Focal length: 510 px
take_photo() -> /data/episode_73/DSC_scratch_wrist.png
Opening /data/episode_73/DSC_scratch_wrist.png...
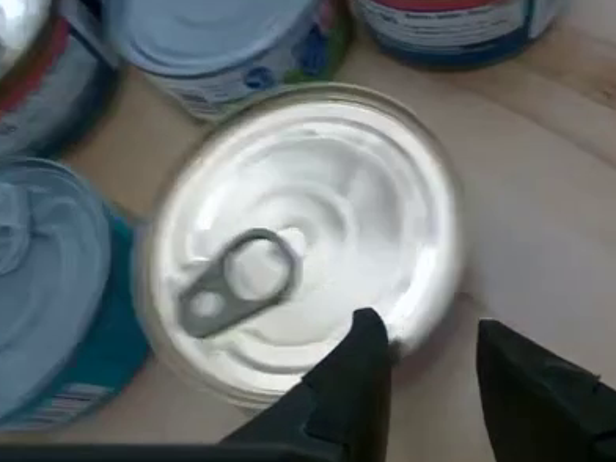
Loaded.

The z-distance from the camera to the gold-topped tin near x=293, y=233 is 12.8 cm.
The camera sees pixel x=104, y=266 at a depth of 16.1 cm.
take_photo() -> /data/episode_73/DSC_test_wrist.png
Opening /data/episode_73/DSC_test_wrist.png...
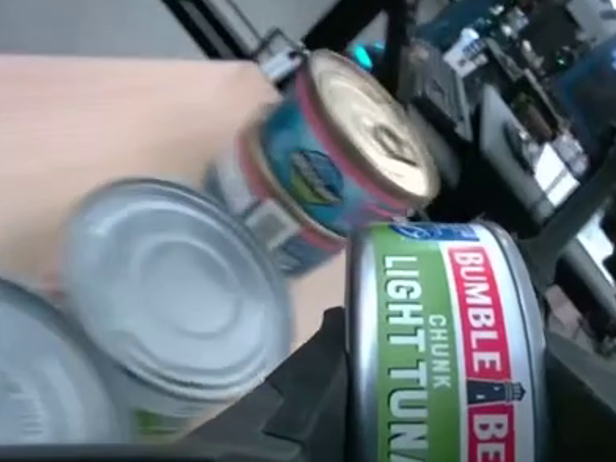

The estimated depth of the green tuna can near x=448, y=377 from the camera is 8.1 cm.
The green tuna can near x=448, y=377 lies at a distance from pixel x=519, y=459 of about 1.7 cm.
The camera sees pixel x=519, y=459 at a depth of 7.6 cm.
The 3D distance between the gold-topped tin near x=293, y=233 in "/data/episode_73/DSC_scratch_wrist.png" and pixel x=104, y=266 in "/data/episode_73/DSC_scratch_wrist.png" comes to 6.5 cm.
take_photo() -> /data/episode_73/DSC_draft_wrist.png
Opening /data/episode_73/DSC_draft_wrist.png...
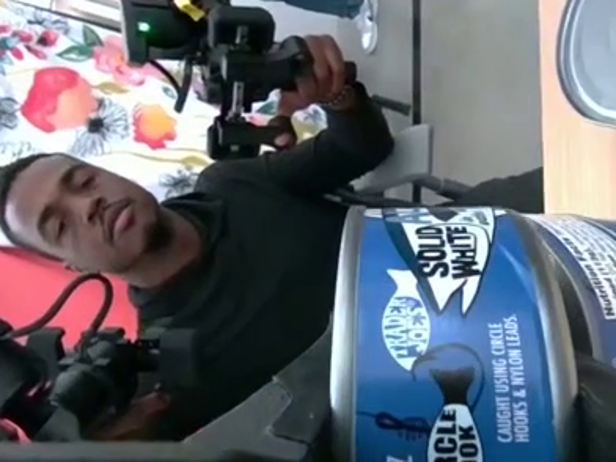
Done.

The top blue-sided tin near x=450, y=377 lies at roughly 7.0 cm from the camera.
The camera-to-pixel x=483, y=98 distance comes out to 172.4 cm.
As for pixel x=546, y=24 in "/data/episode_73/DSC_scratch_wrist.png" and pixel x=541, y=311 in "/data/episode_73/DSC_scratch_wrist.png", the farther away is pixel x=546, y=24 in "/data/episode_73/DSC_scratch_wrist.png".
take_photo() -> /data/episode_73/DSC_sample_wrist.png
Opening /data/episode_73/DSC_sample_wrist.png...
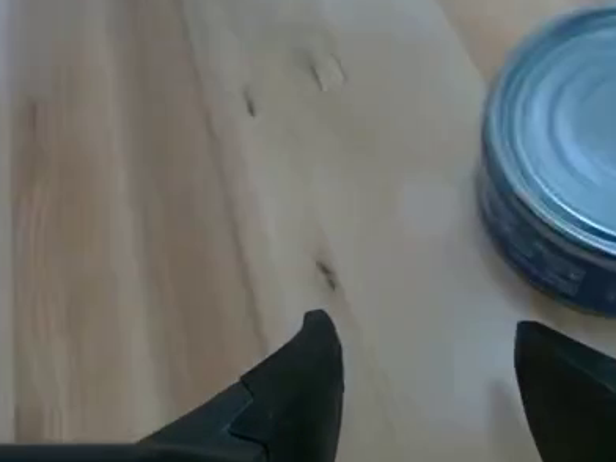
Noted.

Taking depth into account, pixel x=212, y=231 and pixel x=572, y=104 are 11.4 cm apart.
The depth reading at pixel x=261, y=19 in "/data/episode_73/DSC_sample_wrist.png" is 21.5 cm.
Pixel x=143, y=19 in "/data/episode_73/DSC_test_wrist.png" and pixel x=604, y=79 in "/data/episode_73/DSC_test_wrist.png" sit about 161.9 cm from each other.
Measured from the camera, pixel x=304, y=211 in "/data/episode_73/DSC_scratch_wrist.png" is 12.9 cm away.
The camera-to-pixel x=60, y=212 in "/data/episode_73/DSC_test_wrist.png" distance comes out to 20.6 cm.
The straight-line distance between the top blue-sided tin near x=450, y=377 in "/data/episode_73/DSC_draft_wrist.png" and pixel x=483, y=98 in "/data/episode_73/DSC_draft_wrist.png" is 182.1 cm.
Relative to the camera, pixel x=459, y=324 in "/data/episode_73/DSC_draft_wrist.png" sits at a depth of 7.3 cm.
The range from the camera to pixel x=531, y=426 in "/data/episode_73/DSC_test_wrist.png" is 7.7 cm.
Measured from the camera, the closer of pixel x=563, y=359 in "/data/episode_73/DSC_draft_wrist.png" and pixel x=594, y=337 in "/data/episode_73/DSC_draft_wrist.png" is pixel x=563, y=359 in "/data/episode_73/DSC_draft_wrist.png".
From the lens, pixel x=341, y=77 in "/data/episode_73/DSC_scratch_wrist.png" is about 20.0 cm away.
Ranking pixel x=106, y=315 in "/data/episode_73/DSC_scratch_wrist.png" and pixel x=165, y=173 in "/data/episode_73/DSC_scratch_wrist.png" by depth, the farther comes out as pixel x=165, y=173 in "/data/episode_73/DSC_scratch_wrist.png".
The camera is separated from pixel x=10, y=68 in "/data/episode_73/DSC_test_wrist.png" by 22.9 cm.
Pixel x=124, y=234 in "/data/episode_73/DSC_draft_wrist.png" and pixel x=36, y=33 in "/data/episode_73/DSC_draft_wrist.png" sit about 188.3 cm from each other.
